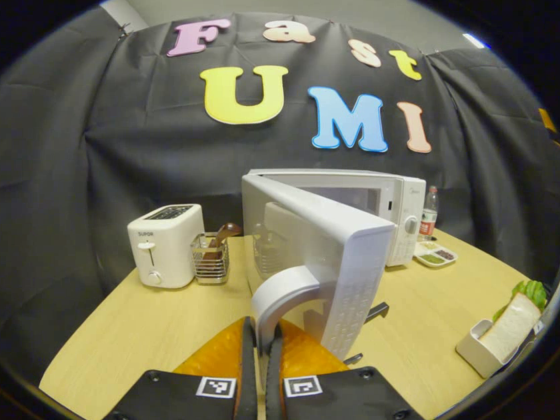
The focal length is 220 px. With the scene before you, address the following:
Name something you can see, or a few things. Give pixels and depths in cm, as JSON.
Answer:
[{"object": "toaster", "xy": [163, 245], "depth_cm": 39.2}, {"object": "microwave", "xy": [397, 212], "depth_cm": 47.2}, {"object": "wooden table", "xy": [150, 325], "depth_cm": 28.7}, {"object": "bottle", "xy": [429, 212], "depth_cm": 65.6}]

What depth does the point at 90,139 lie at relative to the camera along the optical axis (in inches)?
22.86

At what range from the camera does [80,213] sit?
0.54 m

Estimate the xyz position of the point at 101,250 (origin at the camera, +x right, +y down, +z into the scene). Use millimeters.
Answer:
(-779, 192, 679)

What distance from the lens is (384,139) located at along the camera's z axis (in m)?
0.84

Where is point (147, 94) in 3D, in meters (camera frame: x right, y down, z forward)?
(-0.515, -0.551, 0.618)

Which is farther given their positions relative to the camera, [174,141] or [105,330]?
[174,141]

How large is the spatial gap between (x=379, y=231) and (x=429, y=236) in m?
0.80

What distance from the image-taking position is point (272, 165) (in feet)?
2.55

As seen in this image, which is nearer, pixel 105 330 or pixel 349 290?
pixel 349 290

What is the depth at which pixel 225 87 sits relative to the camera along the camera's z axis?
0.69 meters

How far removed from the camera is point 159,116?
648mm

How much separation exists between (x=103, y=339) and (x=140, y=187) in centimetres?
63.9

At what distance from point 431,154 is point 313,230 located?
1166mm

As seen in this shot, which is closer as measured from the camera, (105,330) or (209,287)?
(105,330)

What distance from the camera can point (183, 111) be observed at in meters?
0.67

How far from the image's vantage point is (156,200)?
2.323ft

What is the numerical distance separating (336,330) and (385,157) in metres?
0.93
